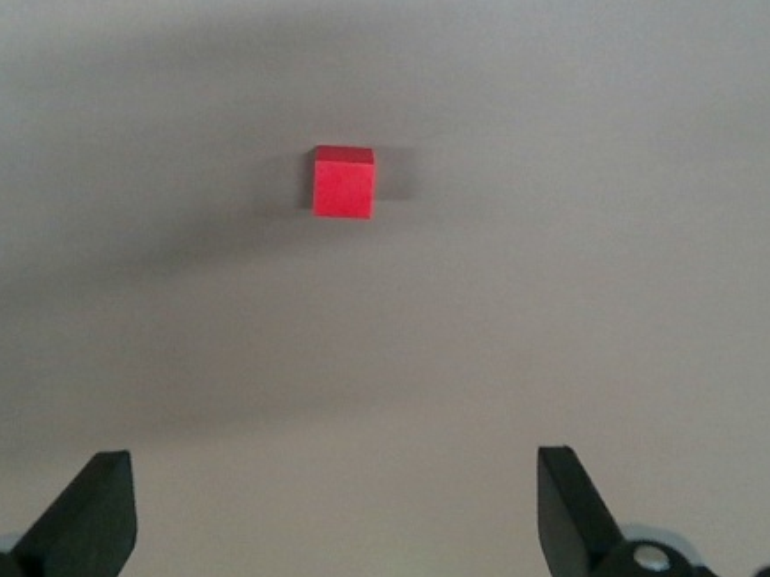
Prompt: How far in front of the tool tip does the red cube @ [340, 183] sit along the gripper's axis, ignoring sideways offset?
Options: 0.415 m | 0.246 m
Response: 0.246 m

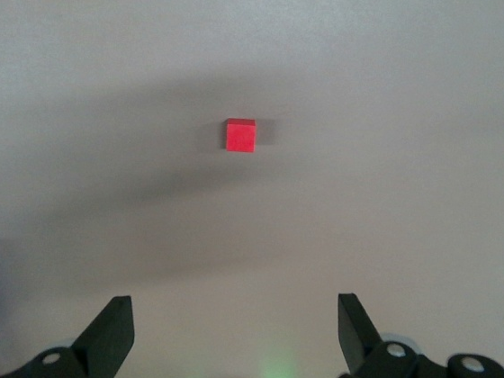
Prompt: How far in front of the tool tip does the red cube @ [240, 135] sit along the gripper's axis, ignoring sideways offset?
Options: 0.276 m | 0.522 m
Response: 0.276 m

